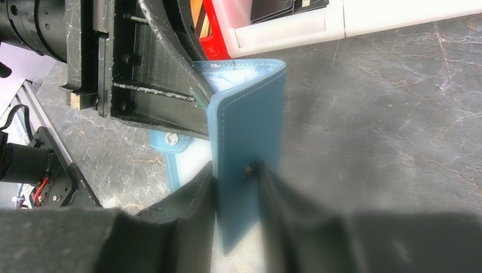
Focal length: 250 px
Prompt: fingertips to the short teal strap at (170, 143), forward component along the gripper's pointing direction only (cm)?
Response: Something like 2.4 cm.

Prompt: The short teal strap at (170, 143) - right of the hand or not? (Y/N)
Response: N

